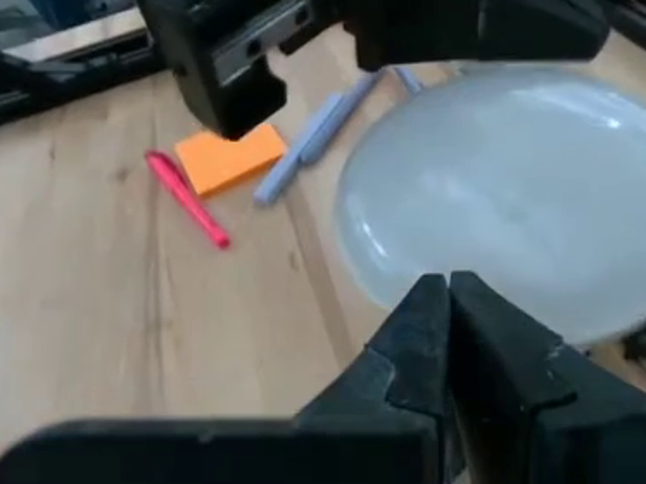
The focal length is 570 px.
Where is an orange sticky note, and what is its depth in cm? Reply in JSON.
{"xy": [220, 161], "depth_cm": 43.0}
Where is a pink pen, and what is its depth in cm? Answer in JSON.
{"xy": [166, 171], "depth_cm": 43.0}
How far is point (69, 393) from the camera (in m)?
0.316
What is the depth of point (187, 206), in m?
0.402
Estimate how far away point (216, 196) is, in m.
0.414
